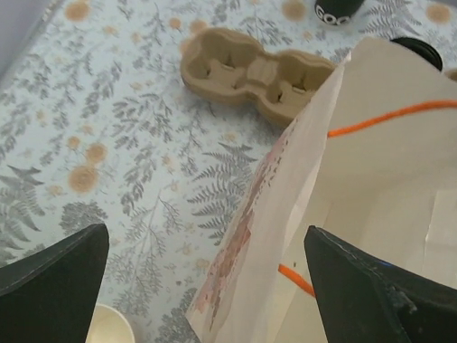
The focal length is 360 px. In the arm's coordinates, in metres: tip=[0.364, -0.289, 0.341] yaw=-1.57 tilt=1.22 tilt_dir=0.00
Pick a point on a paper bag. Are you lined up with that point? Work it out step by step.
Paper bag: pixel (384, 187)
Going straight down, the gripper lands at: (207, 289)
Error right in the picture ~ 0.156 m
Error up in the picture ~ 0.075 m
Picture right, in the arm's axes = (cos(yaw), sin(yaw)) = (cos(-1.57), sin(-1.57)) = (0.001, -1.000)
Picture up, in the arm's axes = (-sin(yaw), cos(yaw)) = (1.000, 0.001)
Move = error right * picture right + error up * picture up = 0.156 * (0.001, -1.000) + 0.075 * (1.000, 0.001) = (0.075, -0.156) m
Target = tip + move = (0.364, -0.289) + (0.075, -0.156) = (0.439, -0.445) m
Distance to move = sqrt(0.075**2 + (-0.156)**2) = 0.173 m
Lined up (within 0.02 m)? 0.173 >= 0.02, so no
